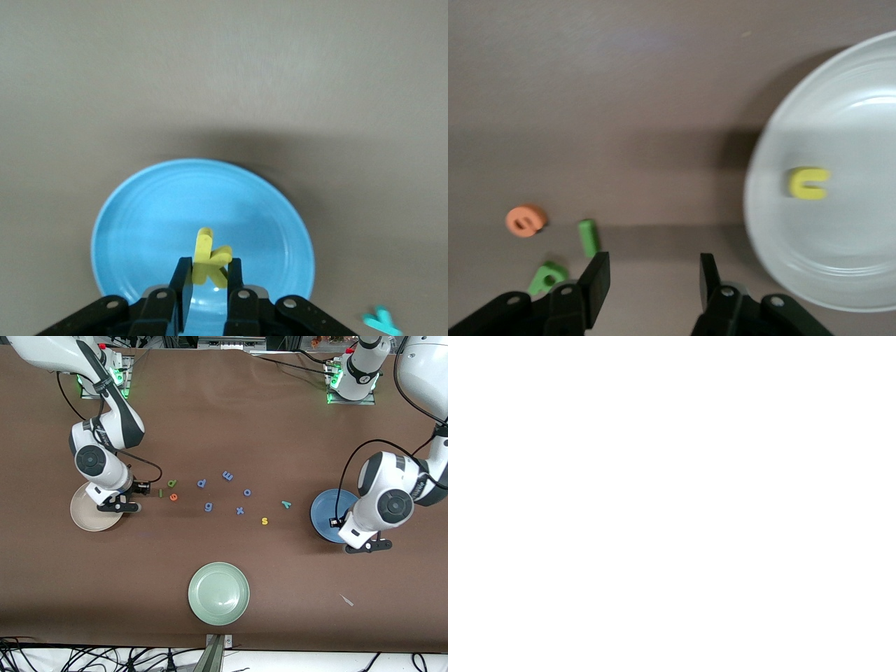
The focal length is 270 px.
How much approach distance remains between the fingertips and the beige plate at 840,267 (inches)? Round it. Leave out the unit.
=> 2
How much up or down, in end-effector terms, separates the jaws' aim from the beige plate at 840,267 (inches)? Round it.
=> down: 1
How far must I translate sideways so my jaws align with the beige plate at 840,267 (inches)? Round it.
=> right: 6
